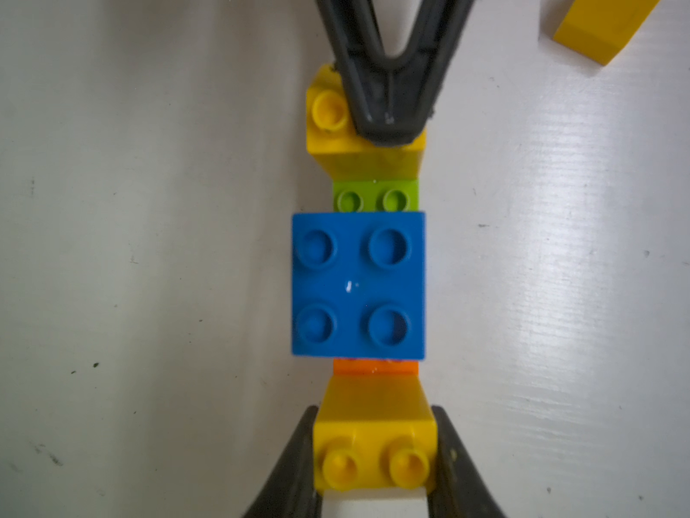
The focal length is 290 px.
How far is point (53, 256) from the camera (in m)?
0.184
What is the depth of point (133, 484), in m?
0.174
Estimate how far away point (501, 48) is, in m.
0.157
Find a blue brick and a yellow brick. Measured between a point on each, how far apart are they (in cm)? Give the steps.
Blue brick: at (358, 285), depth: about 7.7 cm
Yellow brick: at (374, 453), depth: about 7.3 cm
Difference across the image: about 4.0 cm
Depth difference = 7.7 - 7.3 = 0.4 cm
Straight-line distance = sqrt(difference across the image^2 + depth difference^2) = sqrt(4.0^2 + 0.4^2) = 4.0 cm
